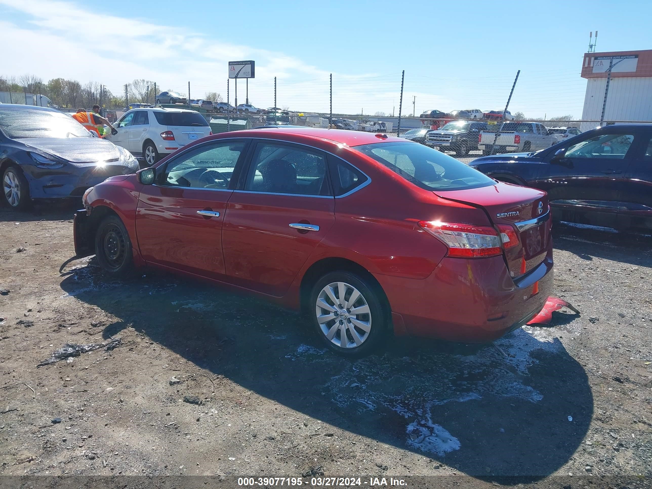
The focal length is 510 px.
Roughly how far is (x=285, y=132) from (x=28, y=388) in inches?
103

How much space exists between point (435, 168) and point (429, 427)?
2008 mm

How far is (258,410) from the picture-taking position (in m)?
3.13

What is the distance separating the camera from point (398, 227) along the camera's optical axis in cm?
334

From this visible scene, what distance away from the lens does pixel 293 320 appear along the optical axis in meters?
4.45

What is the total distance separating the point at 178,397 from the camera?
3262 mm

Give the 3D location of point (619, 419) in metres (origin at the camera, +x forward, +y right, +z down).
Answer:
(3.10, 1.80, 1.07)

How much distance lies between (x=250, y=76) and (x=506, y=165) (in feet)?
69.7

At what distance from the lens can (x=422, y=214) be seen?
3295mm

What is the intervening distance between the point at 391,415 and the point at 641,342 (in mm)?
2464

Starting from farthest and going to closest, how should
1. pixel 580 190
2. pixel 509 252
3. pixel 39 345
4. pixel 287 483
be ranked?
pixel 580 190
pixel 39 345
pixel 509 252
pixel 287 483

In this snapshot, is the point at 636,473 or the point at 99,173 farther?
the point at 99,173

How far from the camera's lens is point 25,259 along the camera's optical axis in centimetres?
605

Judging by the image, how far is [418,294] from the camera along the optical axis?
329 cm

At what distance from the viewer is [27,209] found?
842 centimetres

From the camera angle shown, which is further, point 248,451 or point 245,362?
point 245,362

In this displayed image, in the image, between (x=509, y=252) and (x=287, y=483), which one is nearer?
(x=287, y=483)

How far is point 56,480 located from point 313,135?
2873mm

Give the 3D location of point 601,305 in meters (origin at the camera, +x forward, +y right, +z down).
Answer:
(4.97, 2.71, 0.60)

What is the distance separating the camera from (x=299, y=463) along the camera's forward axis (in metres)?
2.67

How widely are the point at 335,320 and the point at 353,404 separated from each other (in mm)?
708

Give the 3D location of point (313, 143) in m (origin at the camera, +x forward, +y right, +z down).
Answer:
(3.97, -0.10, -0.79)

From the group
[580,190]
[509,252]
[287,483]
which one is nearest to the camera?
[287,483]
